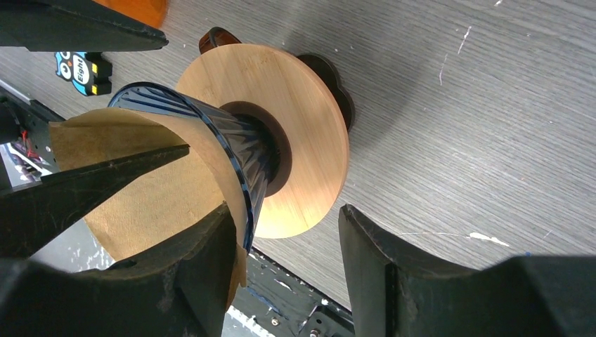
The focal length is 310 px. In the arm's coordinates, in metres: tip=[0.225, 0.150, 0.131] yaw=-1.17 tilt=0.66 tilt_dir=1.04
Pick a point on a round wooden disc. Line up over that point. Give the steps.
Round wooden disc: pixel (241, 73)
Going straight down, the gripper lands at: (308, 189)
Offset right in the image ≈ -0.039 m
Offset up in the image ≈ 0.062 m
Image right, in the arm's axes = (cos(yaw), sin(yaw)) = (cos(-1.17), sin(-1.17)) = (0.390, -0.921)
Image up, in the arm's axes = (-sin(yaw), cos(yaw)) = (0.921, 0.390)
Move = offset right × image right + offset up × image up = -0.039 × (0.390, -0.921) + 0.062 × (0.921, 0.390) = (0.042, 0.060) m
Goal = tip + move = (0.225, 0.150) + (0.042, 0.060) = (0.267, 0.210) m
Distance to move = √(0.042² + 0.060²) = 0.073 m
Lined up before moving (within 0.02 m)? 0.073 ≥ 0.02, so no
